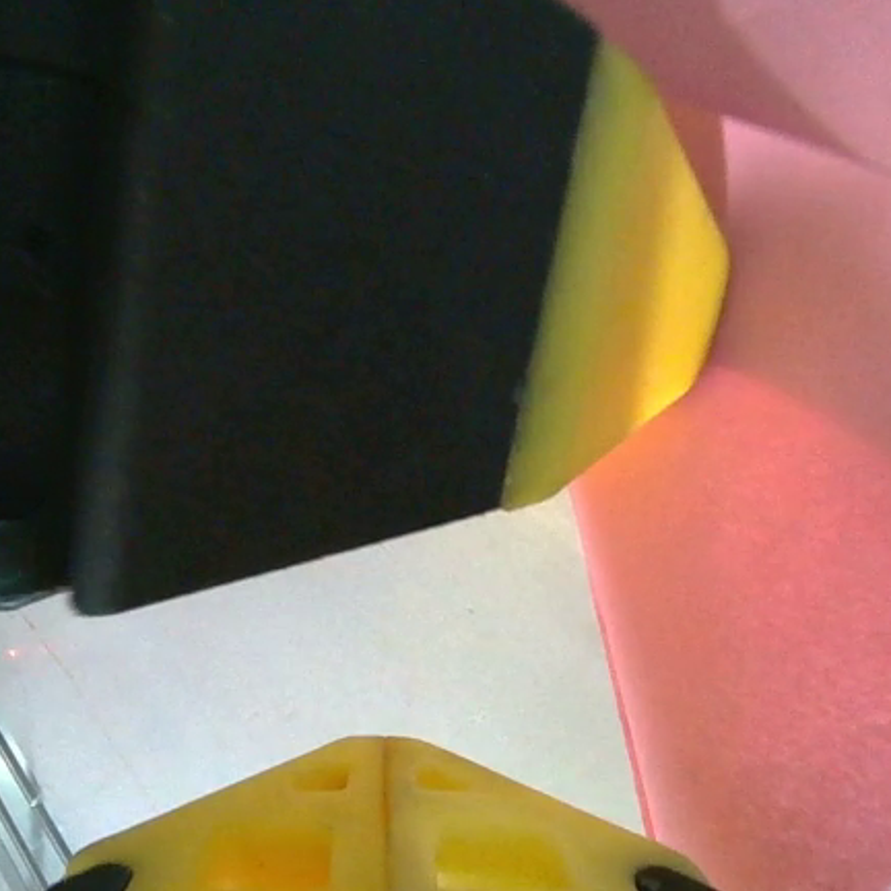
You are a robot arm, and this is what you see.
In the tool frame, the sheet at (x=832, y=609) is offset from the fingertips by 0.048 m to the right, 0.021 m up and 0.004 m forward.
